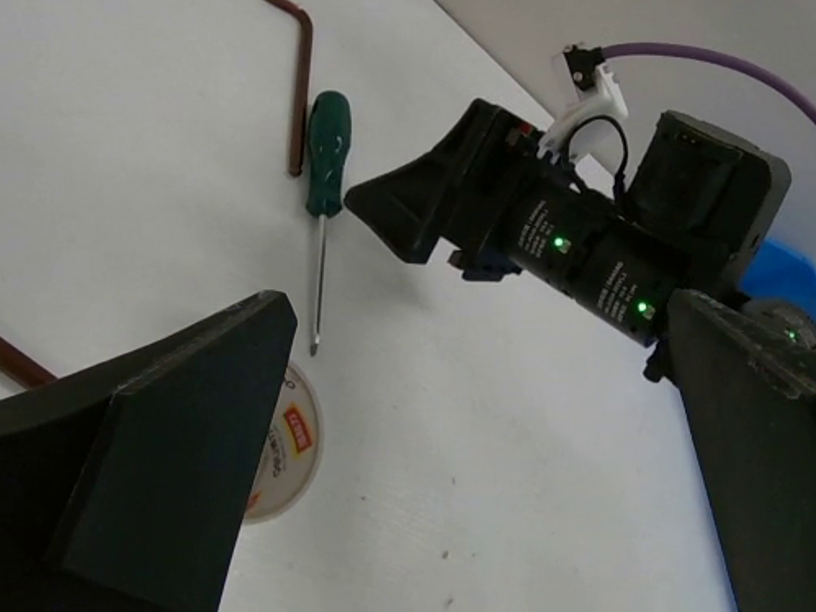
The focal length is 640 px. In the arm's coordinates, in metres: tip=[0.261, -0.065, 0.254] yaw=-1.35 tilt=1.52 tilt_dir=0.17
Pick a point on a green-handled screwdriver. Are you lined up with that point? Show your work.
Green-handled screwdriver: pixel (329, 117)
Where the gripper would land if it went straight down: (126, 492)
Error right in the picture: about 0.048 m
Error up in the picture: about 0.259 m
Picture right, in the arm's axes = (cos(yaw), sin(yaw)) = (cos(-1.35), sin(-1.35)) = (0.219, -0.976)
Picture up, in the arm's axes = (-sin(yaw), cos(yaw)) = (0.976, 0.219)
Move = error right * picture right + error up * picture up = 0.048 * (0.219, -0.976) + 0.259 * (0.976, 0.219) = (0.263, 0.010) m
Goal = tip + move = (0.261, -0.065) + (0.263, 0.010) = (0.524, -0.055) m
Length of the move = sqrt(0.263^2 + 0.010^2) = 0.263 m
Lined up (within 0.02 m)? 0.263 >= 0.02, so no
